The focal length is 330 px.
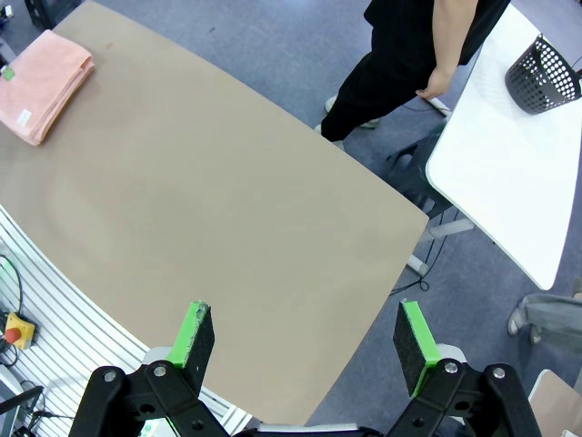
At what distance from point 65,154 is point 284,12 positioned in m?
1.77

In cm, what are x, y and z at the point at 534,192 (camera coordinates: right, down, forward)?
(78.3, -9.9, 85.7)

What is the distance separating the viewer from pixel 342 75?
1.81 m

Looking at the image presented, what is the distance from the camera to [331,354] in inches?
26.01

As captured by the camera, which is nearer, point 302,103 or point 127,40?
point 127,40

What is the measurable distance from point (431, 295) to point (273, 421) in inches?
52.88

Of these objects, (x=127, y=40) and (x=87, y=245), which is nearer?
(x=87, y=245)

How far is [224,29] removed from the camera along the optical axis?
1.73 meters

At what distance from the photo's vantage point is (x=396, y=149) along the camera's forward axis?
1.78 m

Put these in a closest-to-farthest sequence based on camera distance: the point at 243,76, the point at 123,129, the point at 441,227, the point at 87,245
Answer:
1. the point at 87,245
2. the point at 123,129
3. the point at 441,227
4. the point at 243,76

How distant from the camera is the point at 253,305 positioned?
0.65m

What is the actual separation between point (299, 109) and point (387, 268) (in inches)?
48.91

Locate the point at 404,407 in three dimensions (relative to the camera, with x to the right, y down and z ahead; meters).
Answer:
(0.624, 1.024, 1.556)

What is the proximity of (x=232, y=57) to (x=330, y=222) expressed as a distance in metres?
1.44

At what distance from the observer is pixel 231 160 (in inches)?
27.38

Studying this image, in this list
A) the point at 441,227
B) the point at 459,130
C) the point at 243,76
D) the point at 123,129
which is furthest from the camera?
the point at 243,76

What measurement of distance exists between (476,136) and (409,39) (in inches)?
13.48

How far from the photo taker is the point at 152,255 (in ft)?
2.08

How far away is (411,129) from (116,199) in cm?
169.4

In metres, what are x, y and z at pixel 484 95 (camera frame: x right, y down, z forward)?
(0.624, -0.416, 0.884)

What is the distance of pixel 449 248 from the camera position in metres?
1.75

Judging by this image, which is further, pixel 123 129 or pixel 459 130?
pixel 459 130

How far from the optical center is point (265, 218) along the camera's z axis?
2.252 feet
